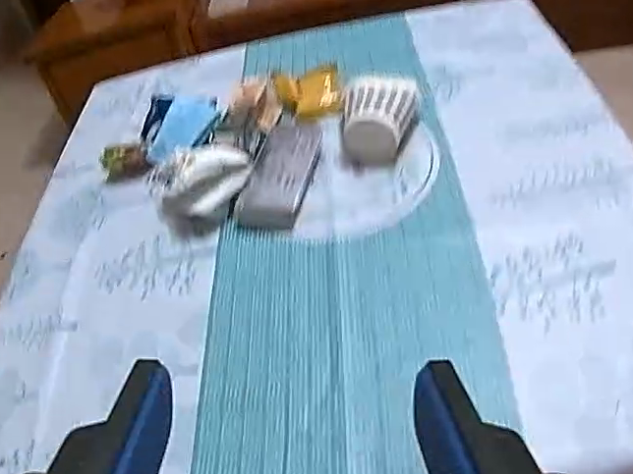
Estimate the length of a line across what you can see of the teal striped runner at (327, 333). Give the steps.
Actual size ~ 22.9 cm
Endpoints: (208, 333), (500, 335)
Size in the image = sqrt((500 - 208)**2 + (335 - 333)**2) = 292 px
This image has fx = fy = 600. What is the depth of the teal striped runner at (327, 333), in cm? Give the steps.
Distance from the camera = focal length * actual size / size in the image = 600 * 22.9 / 292 = 47.1 cm
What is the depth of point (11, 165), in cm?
215.1
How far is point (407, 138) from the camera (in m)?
0.606
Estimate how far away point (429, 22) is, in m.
0.778
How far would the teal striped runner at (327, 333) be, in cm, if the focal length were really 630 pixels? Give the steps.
Distance from the camera = focal length * actual size / size in the image = 630 * 22.9 / 292 = 49.4 cm
